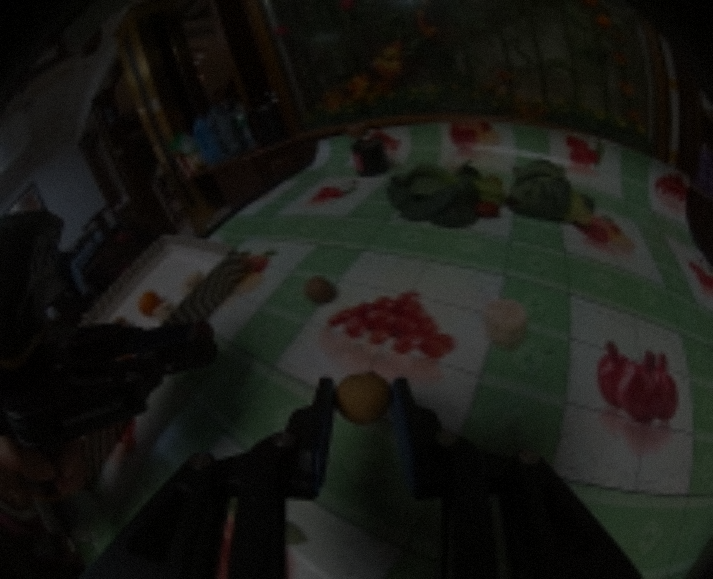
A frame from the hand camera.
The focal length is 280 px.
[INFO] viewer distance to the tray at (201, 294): 0.24 m
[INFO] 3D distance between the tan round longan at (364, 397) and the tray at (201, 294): 0.21 m
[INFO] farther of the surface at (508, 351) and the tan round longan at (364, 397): the surface at (508, 351)
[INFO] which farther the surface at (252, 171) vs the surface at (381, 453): the surface at (252, 171)
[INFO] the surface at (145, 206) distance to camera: 2.54 m
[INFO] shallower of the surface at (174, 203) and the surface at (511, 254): the surface at (511, 254)
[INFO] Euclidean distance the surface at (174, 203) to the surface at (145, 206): 0.92 m
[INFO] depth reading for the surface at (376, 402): 0.11 m
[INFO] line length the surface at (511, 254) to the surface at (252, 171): 1.47 m
